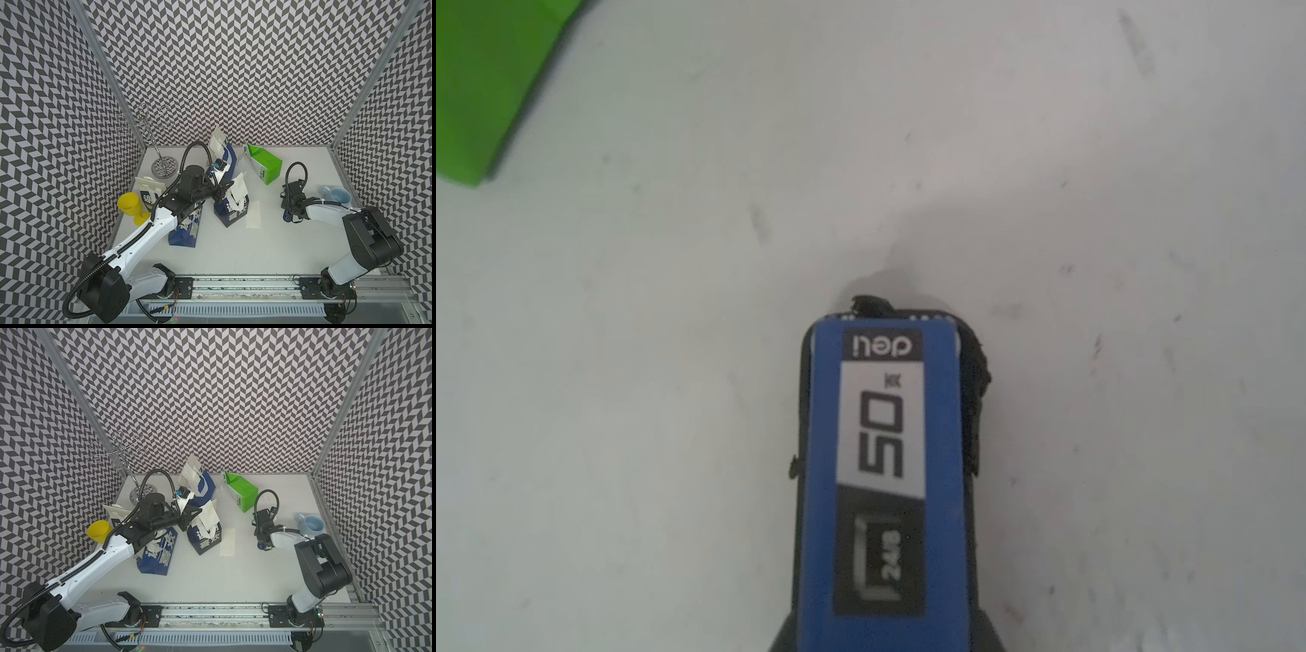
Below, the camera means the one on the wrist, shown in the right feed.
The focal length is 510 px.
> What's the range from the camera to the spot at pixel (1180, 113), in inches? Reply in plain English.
4.9 in or so.
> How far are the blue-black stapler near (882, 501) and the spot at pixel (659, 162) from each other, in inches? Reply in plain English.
Roughly 4.4 in in a straight line.
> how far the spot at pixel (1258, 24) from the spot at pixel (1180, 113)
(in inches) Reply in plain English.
Around 1.1 in, point to point.
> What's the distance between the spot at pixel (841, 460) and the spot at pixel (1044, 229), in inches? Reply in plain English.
Around 3.1 in.
